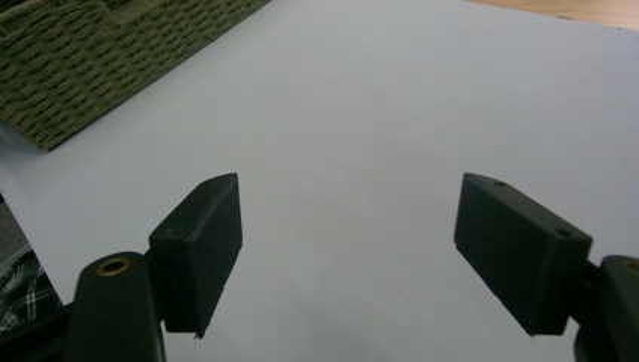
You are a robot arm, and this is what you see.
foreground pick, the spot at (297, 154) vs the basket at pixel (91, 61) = spot at (297, 154)
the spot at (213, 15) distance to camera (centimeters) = 42.7
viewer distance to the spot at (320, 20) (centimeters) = 42.6
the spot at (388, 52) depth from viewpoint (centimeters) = 36.3
